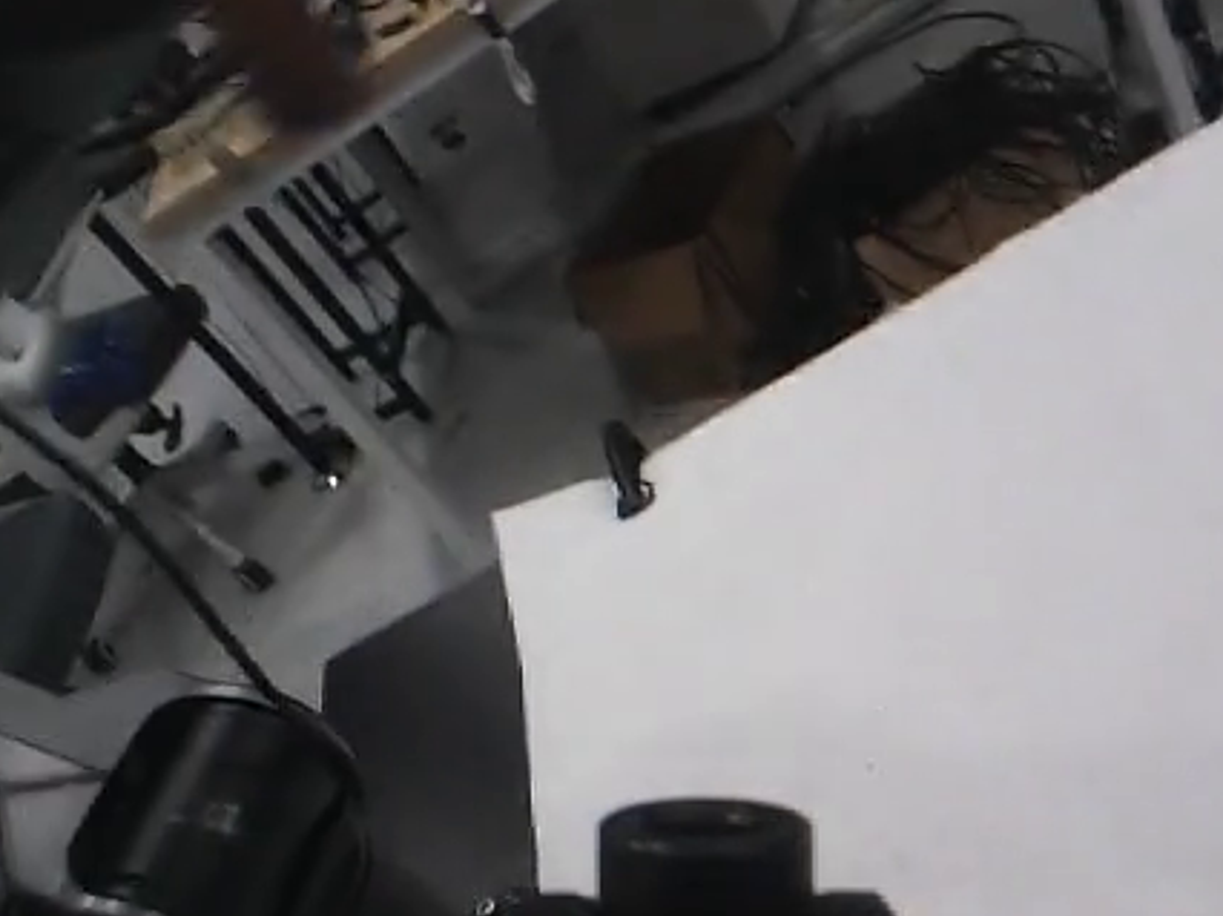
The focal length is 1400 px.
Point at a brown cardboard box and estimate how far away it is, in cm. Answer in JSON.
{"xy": [676, 277], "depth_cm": 213.6}
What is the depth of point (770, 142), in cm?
228.4
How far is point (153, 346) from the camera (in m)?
2.733
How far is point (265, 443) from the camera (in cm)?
330.4
